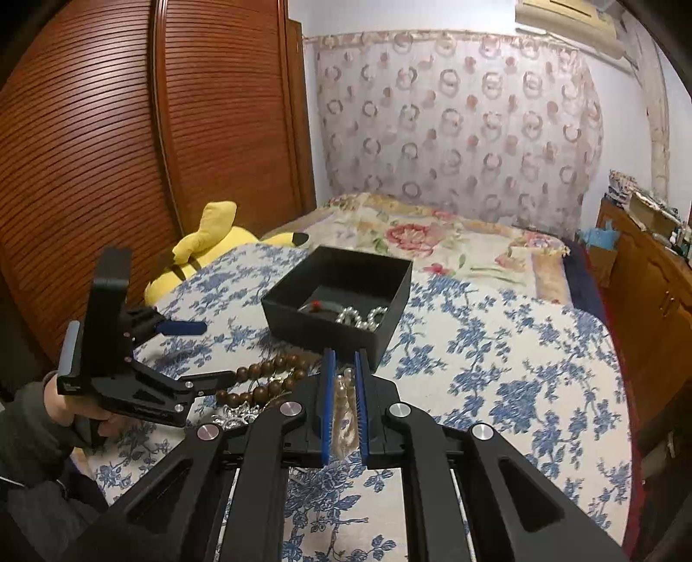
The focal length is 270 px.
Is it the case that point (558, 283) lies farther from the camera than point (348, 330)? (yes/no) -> Yes
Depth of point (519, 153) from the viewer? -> Estimated at 143 centimeters.
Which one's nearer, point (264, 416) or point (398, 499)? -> Point (264, 416) is in front.
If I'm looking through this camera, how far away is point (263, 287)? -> I'd estimate 39 centimeters.
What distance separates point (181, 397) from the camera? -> The depth is 16 centimeters.
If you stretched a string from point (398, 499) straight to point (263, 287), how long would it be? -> About 33 centimeters.
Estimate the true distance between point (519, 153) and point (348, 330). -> Close to 202 centimeters.
